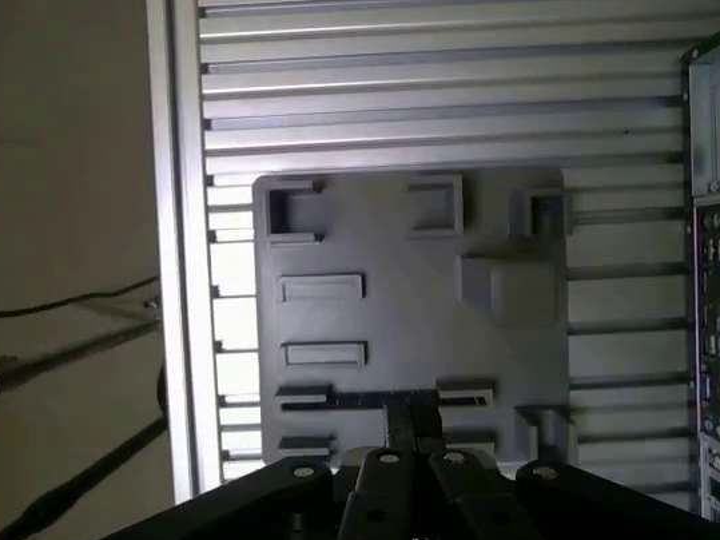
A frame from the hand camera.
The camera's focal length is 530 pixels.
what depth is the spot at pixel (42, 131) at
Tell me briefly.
About 46.3 inches from the camera.
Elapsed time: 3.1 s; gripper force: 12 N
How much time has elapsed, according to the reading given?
The elapsed time is 3.1 s.
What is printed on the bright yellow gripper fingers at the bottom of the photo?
The gripper at the bottom is black, not bright yellow, and no printing can be seen on it.
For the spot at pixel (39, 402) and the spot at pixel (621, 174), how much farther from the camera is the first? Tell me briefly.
It's 33.1 inches deeper.
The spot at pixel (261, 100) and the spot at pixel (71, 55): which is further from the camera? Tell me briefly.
Farther: the spot at pixel (71, 55)
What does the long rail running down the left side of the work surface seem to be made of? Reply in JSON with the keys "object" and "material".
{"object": "long rail", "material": "metal"}
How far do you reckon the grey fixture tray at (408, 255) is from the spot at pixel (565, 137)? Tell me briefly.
Roughly 5.5 inches.
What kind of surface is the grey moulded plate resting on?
A slatted, silvery metal work surface
